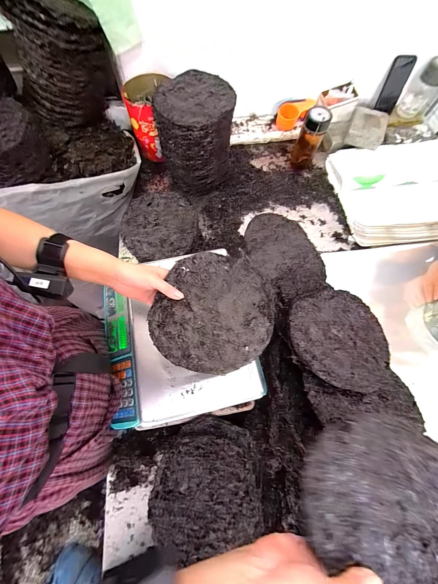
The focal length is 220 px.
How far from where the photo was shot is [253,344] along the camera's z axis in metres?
0.329

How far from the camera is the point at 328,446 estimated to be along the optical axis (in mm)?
297

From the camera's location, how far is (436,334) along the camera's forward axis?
0.624 m

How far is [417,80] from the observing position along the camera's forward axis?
33.37 inches

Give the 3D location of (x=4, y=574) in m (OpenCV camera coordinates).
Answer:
(-0.929, 1.223, 0.971)

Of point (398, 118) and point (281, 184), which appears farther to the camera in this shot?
point (398, 118)

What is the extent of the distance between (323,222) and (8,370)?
0.850 m

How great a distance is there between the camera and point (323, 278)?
23.72 inches

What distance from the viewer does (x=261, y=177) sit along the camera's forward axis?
820 millimetres

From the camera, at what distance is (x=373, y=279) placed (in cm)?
72.3

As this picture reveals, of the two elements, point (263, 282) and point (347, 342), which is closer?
point (263, 282)

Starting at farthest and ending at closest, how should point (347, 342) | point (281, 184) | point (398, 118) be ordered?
point (398, 118) → point (281, 184) → point (347, 342)

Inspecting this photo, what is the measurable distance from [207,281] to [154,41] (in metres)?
0.714

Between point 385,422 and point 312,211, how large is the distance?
2.201ft

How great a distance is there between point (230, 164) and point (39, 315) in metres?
0.778

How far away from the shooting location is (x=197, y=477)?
44.0 cm

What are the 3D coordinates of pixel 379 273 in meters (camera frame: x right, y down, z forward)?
(0.531, -0.062, 0.742)

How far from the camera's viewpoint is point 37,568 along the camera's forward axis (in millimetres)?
981

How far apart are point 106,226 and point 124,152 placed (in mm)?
240

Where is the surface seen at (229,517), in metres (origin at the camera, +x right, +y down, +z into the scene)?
(0.019, 0.420, 0.418)

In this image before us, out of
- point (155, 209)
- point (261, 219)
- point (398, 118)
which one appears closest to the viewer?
point (155, 209)

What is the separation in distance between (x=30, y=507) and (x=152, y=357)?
0.252m

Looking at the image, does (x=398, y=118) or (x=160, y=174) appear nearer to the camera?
(x=160, y=174)
